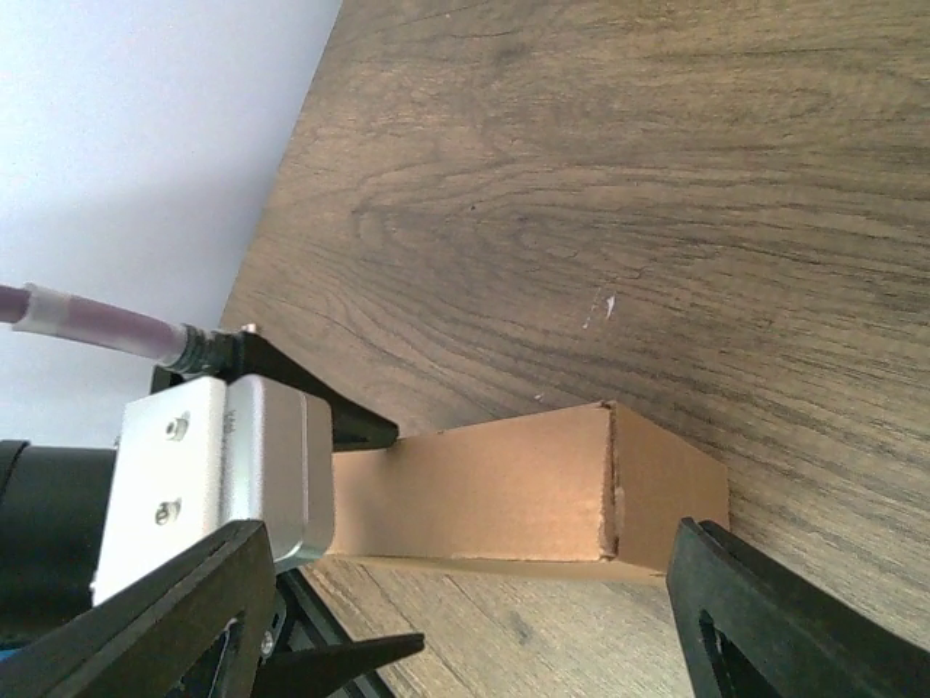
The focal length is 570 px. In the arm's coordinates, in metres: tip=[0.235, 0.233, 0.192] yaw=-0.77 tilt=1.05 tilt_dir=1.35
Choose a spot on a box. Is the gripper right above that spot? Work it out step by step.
Box: pixel (583, 493)
Going straight down, the gripper lands at: (788, 570)
Gap right in the image ~ -0.026 m
Gap up in the image ~ 0.021 m
Image right, in the arm's axes = (cos(yaw), sin(yaw)) = (cos(-0.77), sin(-0.77)) = (0.718, -0.696)
Image up, in the arm's axes = (-sin(yaw), cos(yaw)) = (0.696, 0.718)
Move = gap right * image right + gap up * image up = -0.026 * (0.718, -0.696) + 0.021 * (0.696, 0.718) = (-0.004, 0.033) m
Target = tip + move = (0.235, 0.233) + (-0.004, 0.033) = (0.231, 0.266) m
Distance to move = sqrt((-0.004)**2 + 0.033**2) = 0.033 m
Lined up (within 0.02 m)? 0.033 >= 0.02, so no
